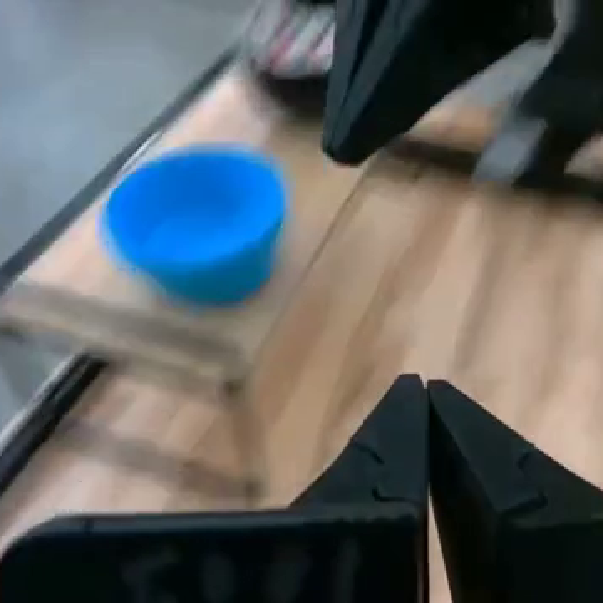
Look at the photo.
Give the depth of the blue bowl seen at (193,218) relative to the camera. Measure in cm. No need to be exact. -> Close to 40cm.
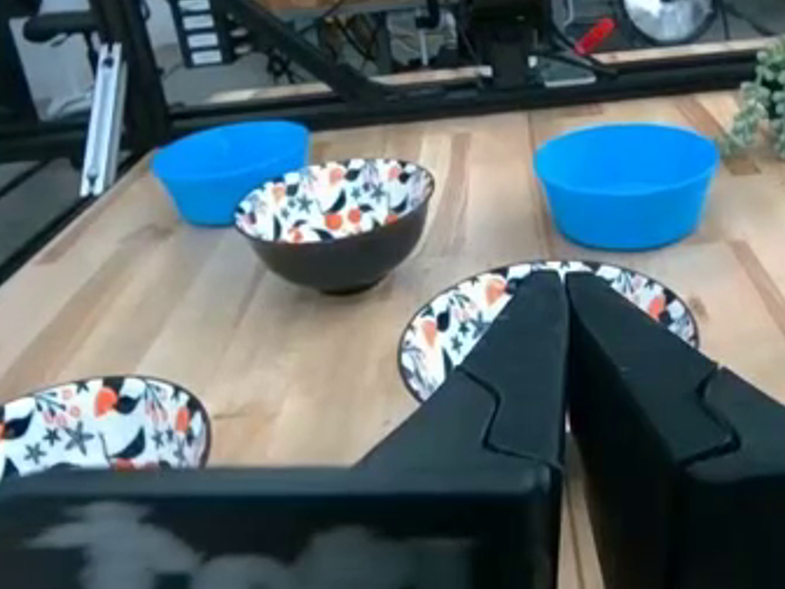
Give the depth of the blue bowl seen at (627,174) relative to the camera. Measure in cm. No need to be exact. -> Close to 53cm.
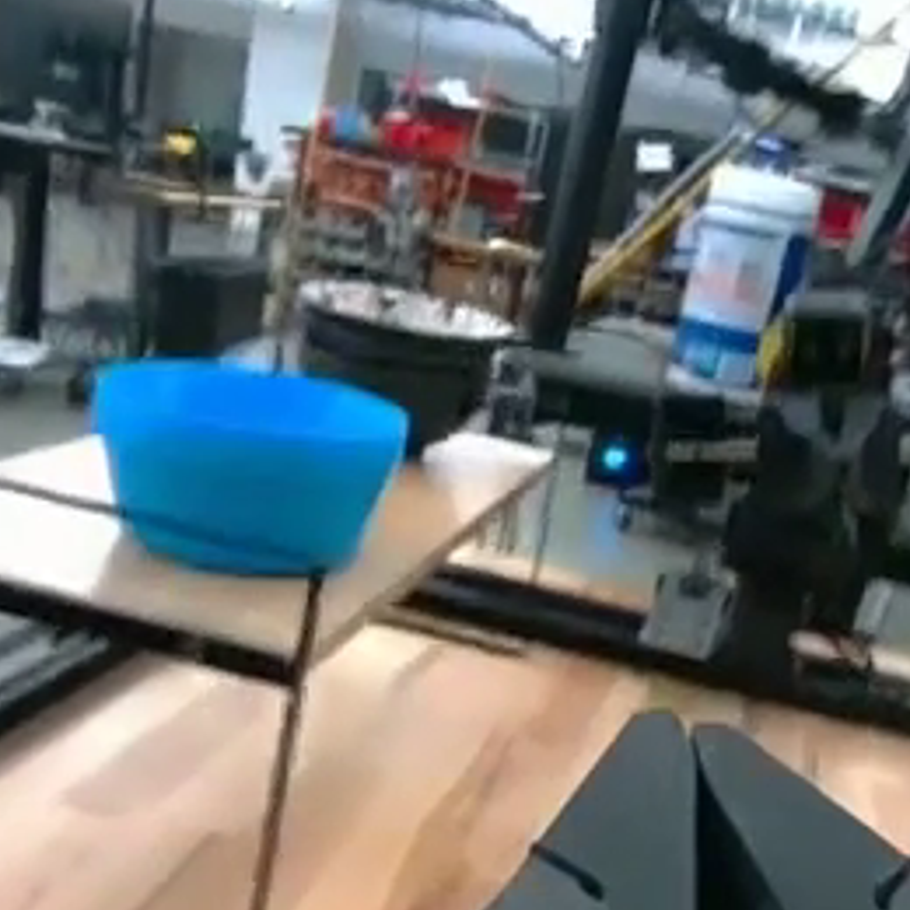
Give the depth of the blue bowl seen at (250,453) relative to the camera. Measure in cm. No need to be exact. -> Close to 42cm.
